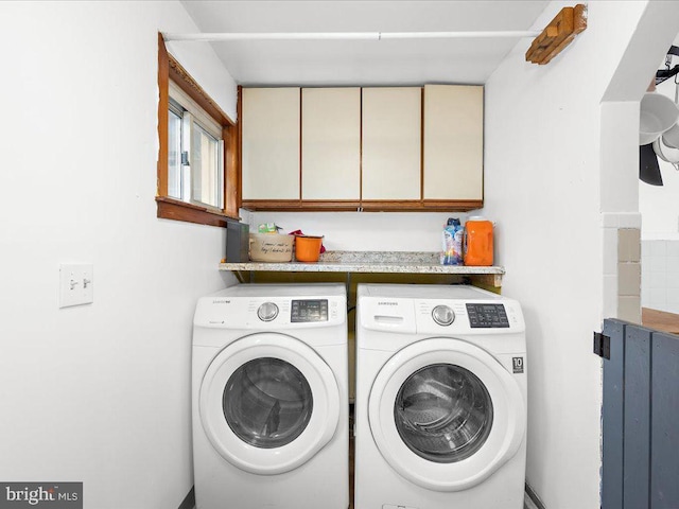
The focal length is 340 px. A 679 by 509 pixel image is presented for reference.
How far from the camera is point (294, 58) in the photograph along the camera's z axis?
2.01 meters

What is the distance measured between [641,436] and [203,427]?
1625mm

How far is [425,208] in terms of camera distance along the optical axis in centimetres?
238

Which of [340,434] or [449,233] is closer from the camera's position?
[340,434]

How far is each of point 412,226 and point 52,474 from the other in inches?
89.2

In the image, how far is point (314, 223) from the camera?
8.52 feet

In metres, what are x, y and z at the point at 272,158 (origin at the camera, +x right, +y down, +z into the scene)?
(-0.46, -0.65, 2.32)

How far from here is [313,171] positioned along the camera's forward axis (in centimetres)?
232

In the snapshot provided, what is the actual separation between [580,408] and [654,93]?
1.27 metres

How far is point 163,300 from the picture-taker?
141 cm

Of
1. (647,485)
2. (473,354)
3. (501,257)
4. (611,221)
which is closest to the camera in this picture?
(647,485)

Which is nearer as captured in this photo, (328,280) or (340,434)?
(340,434)

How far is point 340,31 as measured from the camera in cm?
178

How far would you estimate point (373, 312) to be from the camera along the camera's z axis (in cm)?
156

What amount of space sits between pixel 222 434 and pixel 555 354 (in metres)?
1.51

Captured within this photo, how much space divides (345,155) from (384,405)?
1568mm

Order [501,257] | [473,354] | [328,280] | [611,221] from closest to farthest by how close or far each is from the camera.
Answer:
[611,221], [473,354], [501,257], [328,280]

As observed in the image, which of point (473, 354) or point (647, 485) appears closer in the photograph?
point (647, 485)

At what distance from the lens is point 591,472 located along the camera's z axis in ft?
4.09

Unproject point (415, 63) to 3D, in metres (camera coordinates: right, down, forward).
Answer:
(0.45, -1.14, 2.04)

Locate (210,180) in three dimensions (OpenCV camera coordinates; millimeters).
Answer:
(-862, -493, 2287)

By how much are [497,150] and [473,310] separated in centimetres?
109

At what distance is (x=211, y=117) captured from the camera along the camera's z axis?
84.0 inches
